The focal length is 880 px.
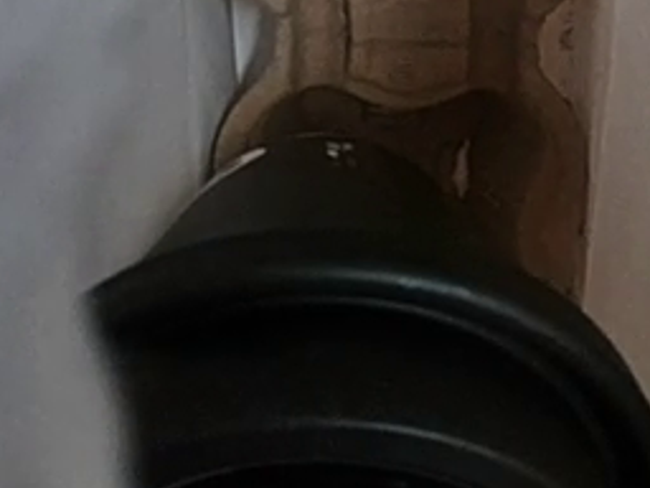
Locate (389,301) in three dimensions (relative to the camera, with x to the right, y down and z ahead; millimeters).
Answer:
(6, 6, 84)

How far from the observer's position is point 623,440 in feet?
0.293

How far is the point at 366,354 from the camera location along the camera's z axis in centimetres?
8.2

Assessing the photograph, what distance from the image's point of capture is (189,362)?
83 millimetres

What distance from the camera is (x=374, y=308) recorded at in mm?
85

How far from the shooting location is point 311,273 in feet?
0.275

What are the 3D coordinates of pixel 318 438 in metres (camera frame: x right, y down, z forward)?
(-0.001, 0.017, 0.075)

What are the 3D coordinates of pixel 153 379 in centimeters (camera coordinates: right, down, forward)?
(-1.6, 1.3, 8.3)

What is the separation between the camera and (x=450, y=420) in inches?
3.02

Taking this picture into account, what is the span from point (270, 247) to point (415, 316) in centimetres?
1.6

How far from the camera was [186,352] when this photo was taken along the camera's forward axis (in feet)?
0.277

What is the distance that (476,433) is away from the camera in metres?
0.076

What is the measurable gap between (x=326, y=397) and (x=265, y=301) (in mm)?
12

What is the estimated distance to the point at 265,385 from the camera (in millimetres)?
79
